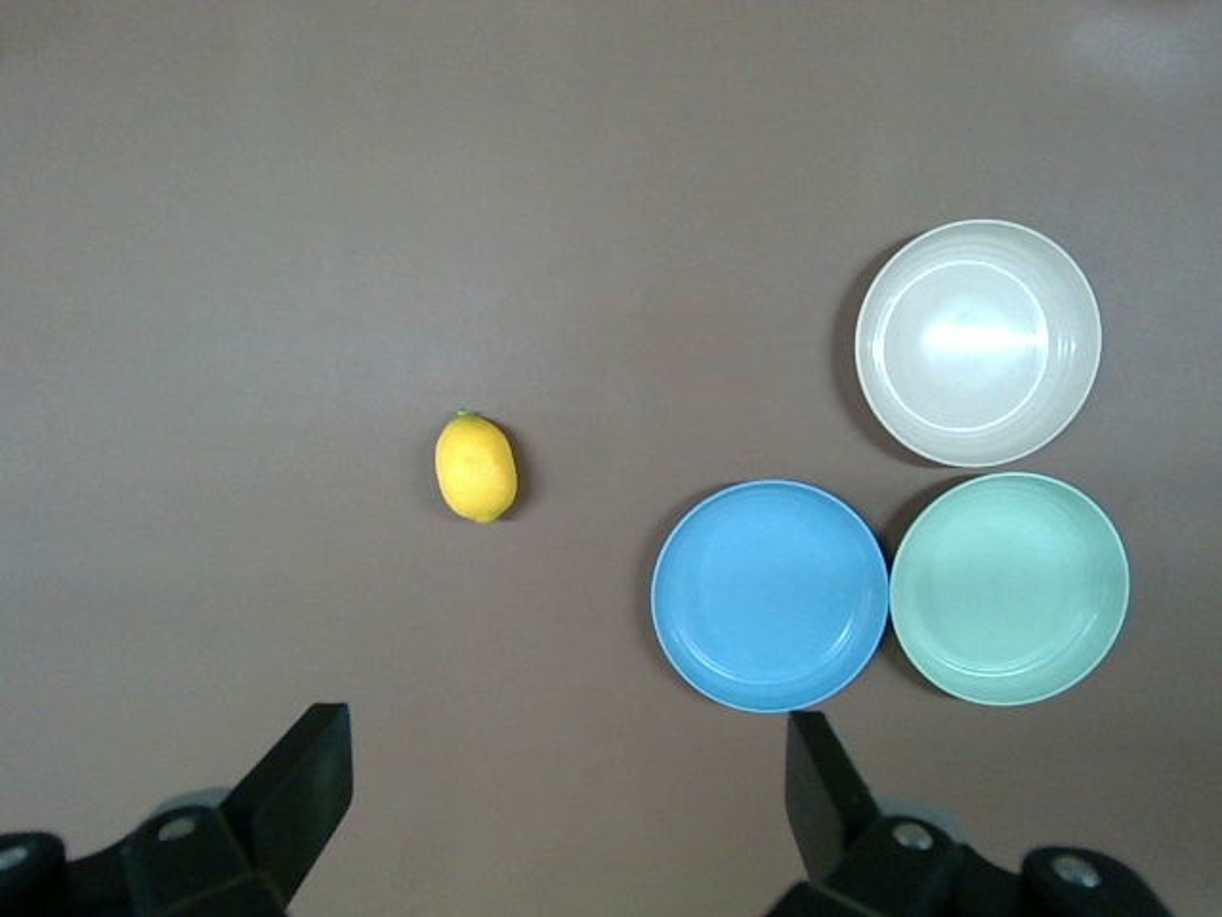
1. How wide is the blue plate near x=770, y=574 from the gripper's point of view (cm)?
Maybe 19.5 centimetres.
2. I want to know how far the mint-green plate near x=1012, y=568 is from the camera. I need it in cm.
Roughly 62.2 centimetres from the viewpoint.
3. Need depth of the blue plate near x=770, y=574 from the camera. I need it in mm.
The blue plate near x=770, y=574 sits about 631 millimetres away.
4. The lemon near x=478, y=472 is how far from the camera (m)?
Approximately 0.565 metres.
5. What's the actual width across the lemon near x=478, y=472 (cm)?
6.0 centimetres, roughly.
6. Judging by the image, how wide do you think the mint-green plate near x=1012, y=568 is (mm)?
Looks like 196 millimetres.
